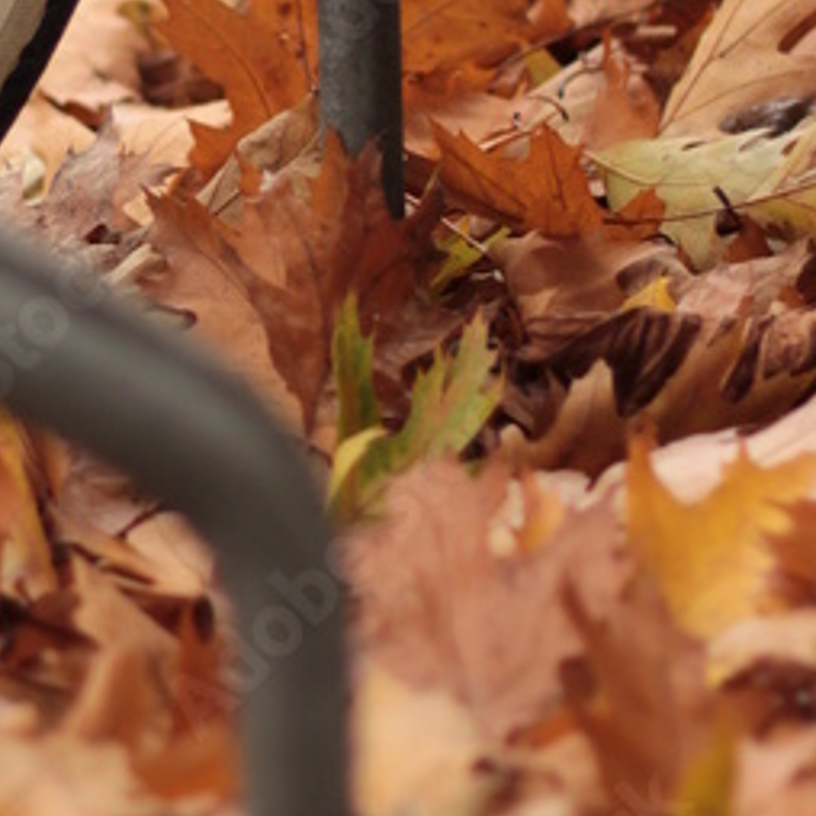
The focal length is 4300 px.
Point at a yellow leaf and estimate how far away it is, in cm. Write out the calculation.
Location: (714, 538)
Edge pixels: (653, 576), (814, 467)
Size in pixels = sqrt((814 - 653)**2 + (576 - 467)**2) = 194 px
Actual size ~ 4.8 cm
Depth = focal length * actual size / size in pixels = 4300 * 4.8 / 194 = 106.4 cm
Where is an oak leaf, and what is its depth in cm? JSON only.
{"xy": [772, 17], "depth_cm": 131.7}
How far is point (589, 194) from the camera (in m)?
1.24
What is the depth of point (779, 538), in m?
1.04
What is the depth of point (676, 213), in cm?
125.1
